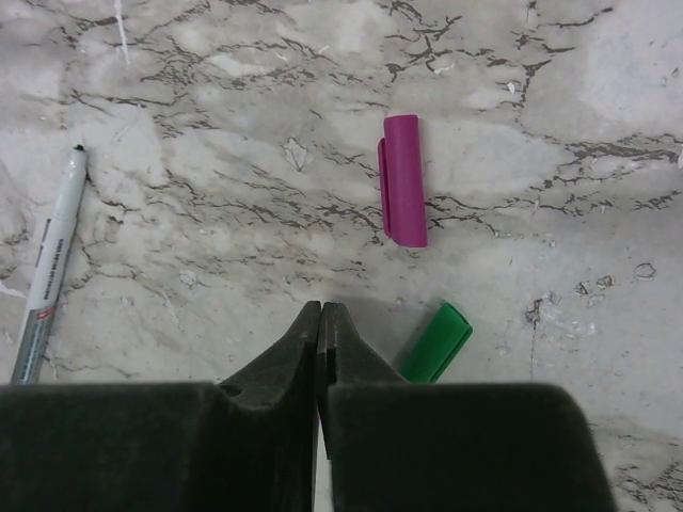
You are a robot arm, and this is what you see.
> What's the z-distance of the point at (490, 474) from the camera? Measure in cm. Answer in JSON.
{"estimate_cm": 3.1}
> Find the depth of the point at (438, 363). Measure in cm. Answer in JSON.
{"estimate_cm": 14.8}
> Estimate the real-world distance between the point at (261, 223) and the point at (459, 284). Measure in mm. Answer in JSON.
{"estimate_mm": 75}
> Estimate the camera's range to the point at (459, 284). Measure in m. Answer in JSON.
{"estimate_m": 0.147}
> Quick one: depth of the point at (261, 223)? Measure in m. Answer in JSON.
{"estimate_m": 0.157}
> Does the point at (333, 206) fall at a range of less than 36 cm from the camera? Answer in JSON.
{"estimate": true}
